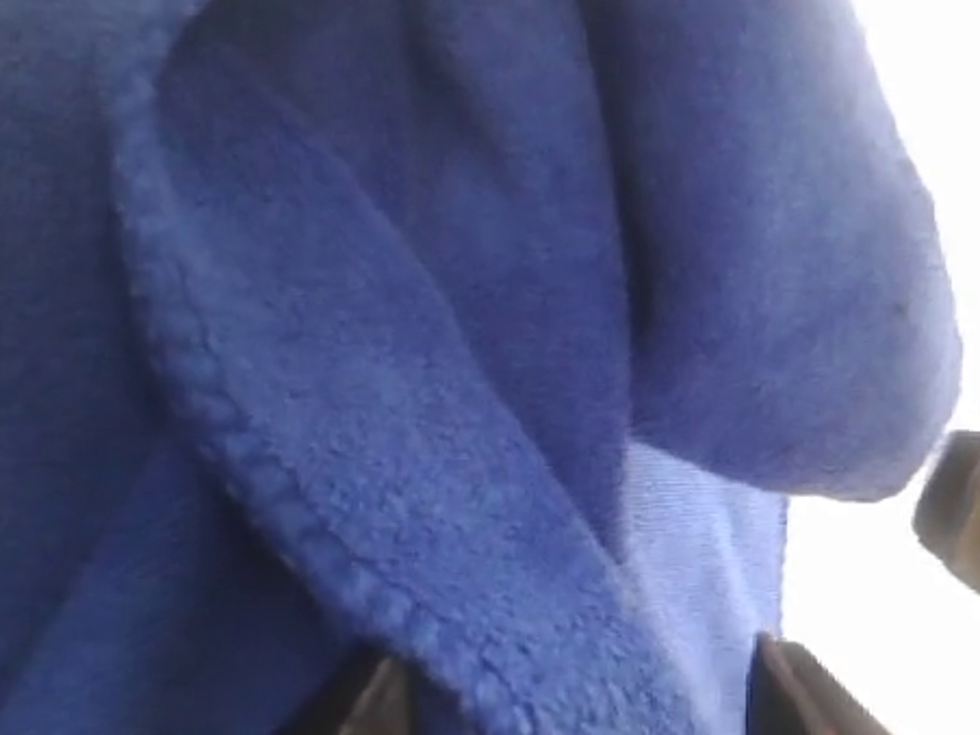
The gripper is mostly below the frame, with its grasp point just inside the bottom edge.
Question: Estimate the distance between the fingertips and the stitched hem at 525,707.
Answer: About 0.7 centimeters.

